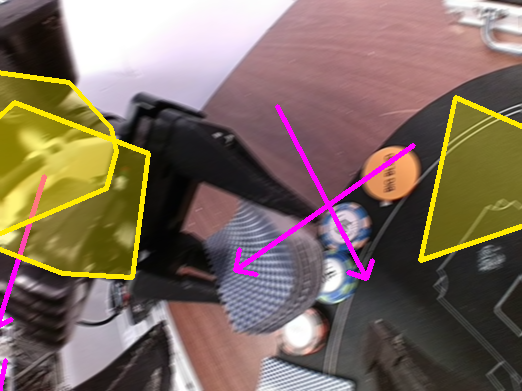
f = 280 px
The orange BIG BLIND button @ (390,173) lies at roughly 209 mm from the camera.
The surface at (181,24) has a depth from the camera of 441 mm.
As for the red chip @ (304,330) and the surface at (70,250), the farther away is the red chip @ (304,330).
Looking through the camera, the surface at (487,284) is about 133 mm away.
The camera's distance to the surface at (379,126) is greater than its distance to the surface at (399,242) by 52 mm.
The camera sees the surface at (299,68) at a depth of 358 mm.
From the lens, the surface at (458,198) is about 168 mm away.
